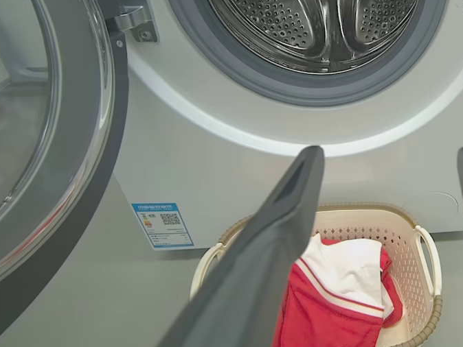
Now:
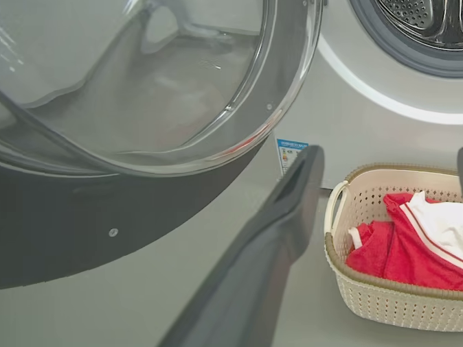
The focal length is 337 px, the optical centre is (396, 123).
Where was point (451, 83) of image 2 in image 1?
[328, 111]
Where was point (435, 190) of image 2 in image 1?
[333, 229]
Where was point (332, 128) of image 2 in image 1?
[199, 181]
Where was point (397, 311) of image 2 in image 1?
out of view
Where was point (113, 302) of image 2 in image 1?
out of view
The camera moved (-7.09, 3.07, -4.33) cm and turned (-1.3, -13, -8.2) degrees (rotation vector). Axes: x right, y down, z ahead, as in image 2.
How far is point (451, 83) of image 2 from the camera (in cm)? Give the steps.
In image 1: (328, 111)
Lens distortion: small
Without the rotation = (328, 111) rotated by (1.3, 13, 8.2) degrees = (408, 100)
Shift in x = 408 - 451 = -43 px
Pixels from centre = 408 - 396 = 12 px
Depth = (focal length * move right - pixels from centre * move ahead) / shift = (337 * (-7.09) - 12 * (-4.33)) / (-43) = (-2389.33 - (-51.96)) / (-43) = -2337.37 / (-43) = 54.4 cm
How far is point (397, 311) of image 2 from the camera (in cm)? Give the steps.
In image 1: out of view, so can't triangulate
Depth by eye ≈ 46.1 cm
